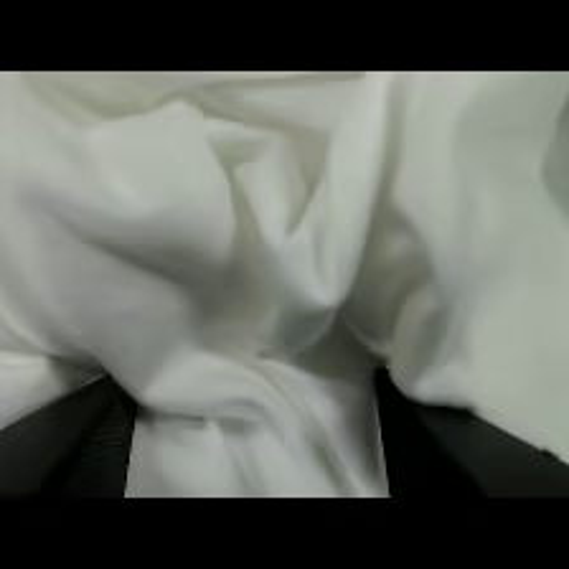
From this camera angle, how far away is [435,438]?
3.40 inches

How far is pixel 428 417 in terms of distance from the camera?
0.09m

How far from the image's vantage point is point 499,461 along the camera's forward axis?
80 mm

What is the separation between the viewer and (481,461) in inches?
3.13
